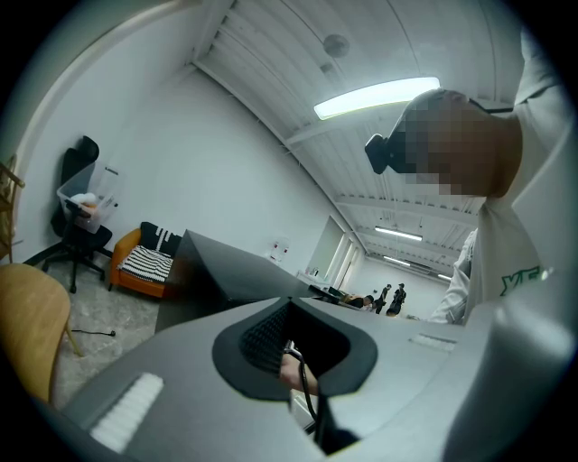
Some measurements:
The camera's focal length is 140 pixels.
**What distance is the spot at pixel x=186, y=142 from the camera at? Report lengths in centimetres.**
126.6 cm

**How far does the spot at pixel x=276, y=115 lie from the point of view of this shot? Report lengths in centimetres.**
174.9 cm

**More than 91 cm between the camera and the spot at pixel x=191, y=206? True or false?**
true

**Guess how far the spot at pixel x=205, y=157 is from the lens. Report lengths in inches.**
57.9 in

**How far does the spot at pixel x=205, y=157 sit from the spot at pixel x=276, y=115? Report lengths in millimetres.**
1253 mm

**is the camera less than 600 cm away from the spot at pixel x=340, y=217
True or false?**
true

